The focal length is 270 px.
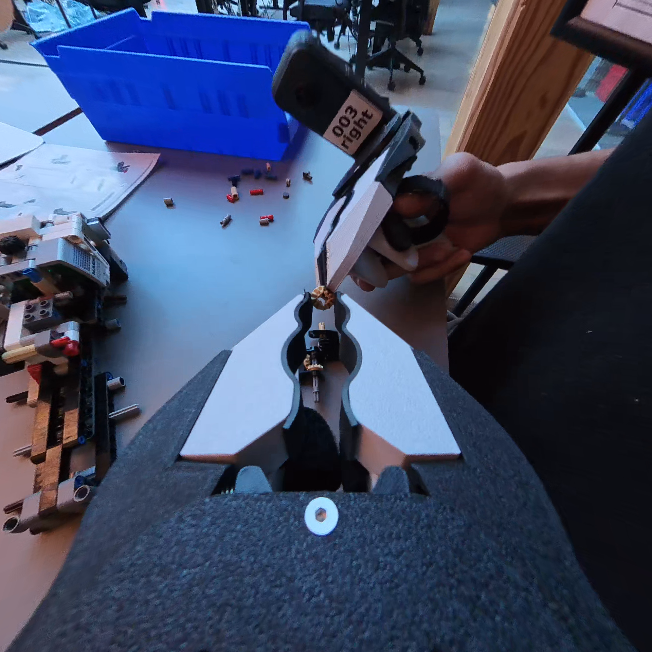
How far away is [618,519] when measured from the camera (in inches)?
4.54

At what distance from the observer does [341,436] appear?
82 mm

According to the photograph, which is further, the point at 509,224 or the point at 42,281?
the point at 509,224

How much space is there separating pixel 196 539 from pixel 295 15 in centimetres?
360.1

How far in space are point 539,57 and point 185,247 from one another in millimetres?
734

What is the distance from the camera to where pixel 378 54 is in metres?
2.584

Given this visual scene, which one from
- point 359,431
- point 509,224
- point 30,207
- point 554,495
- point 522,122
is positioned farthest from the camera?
point 522,122

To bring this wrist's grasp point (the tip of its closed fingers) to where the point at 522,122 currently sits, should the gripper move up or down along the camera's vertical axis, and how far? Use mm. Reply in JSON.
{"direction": "up", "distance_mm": 437}

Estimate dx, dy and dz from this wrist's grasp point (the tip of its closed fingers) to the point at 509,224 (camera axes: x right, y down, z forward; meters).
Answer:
(0.160, -0.074, 0.086)

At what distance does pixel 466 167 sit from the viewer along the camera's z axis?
0.647 ft

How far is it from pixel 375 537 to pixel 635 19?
2.035 feet

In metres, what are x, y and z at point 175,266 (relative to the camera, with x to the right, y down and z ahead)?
(-0.147, -0.058, 0.268)

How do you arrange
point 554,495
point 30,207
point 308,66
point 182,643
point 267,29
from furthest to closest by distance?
point 267,29, point 30,207, point 308,66, point 554,495, point 182,643

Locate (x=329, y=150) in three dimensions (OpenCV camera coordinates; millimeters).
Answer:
(6, -259, 404)

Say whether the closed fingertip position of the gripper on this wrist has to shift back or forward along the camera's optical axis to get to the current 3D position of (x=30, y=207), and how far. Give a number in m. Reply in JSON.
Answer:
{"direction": "forward", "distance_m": 0.150}

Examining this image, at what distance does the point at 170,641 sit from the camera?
1.46 inches

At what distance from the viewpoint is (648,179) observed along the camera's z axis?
13.4 cm

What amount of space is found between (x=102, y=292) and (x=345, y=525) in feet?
0.832

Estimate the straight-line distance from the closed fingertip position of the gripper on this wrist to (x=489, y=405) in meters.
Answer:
0.139

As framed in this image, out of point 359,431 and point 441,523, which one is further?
point 359,431

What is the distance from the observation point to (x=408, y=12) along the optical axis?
7.557ft

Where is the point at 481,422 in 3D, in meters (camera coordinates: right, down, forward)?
(0.040, 0.025, 0.071)

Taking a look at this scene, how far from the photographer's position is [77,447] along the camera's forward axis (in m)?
0.164

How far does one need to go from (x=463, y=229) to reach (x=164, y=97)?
0.383 meters

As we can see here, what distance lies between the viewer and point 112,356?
214 mm

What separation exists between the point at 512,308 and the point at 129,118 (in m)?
0.503

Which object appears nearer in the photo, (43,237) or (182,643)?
(182,643)
